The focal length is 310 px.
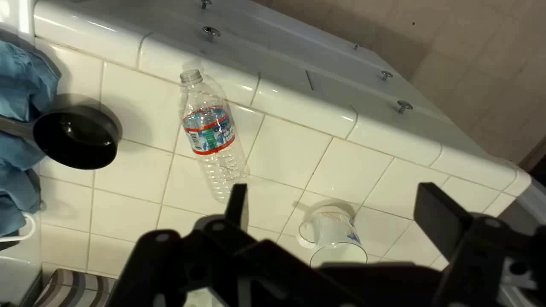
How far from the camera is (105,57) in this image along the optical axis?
0.407 meters

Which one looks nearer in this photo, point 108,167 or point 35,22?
point 35,22

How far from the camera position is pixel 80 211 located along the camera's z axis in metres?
0.551

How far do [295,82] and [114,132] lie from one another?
0.275 metres

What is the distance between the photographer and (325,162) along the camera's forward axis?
20.19 inches

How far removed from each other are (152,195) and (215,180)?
148 millimetres

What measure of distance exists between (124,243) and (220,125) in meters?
0.355

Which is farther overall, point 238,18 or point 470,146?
point 238,18

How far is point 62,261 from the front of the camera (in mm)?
622

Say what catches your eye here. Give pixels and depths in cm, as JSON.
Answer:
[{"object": "white tiled counter", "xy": [289, 154], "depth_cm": 50.0}]

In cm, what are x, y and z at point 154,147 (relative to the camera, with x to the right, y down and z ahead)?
(-18.7, -1.2, 48.5)

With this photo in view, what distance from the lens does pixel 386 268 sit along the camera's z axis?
94mm

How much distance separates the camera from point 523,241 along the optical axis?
112mm

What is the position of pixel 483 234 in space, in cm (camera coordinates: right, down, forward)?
(7.1, 2.7, 10.7)

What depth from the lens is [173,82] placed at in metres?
0.429

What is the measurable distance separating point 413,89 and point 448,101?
774mm

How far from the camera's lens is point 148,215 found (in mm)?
562

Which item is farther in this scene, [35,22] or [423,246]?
[423,246]
